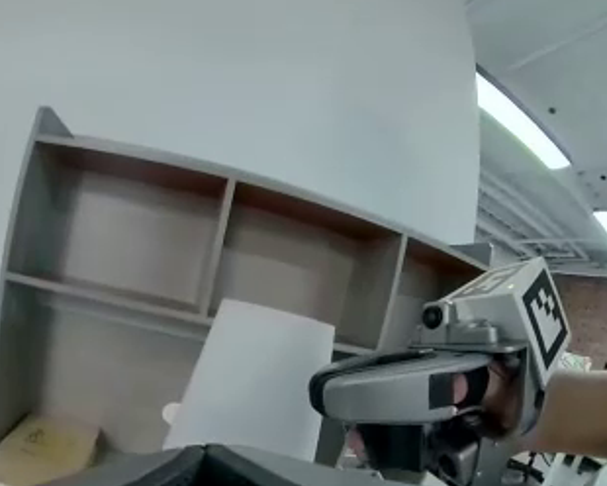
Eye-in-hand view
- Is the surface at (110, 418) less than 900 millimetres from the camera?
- yes
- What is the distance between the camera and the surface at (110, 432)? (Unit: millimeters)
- 423 millimetres
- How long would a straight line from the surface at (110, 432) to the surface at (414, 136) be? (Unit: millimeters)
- 983 millimetres
